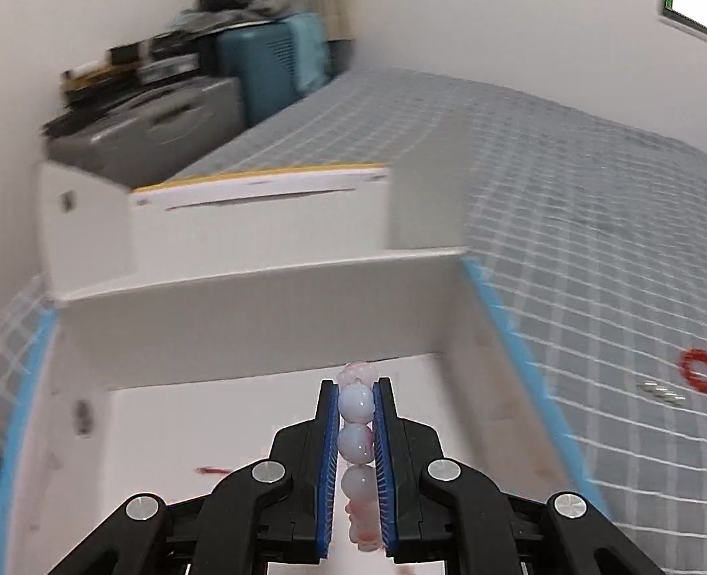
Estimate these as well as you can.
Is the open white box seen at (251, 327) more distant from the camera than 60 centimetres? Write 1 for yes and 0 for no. 0
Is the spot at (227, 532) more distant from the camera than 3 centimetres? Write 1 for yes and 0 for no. 1
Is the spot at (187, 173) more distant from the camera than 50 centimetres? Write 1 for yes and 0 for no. 1
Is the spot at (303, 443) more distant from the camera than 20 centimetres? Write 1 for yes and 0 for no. 0
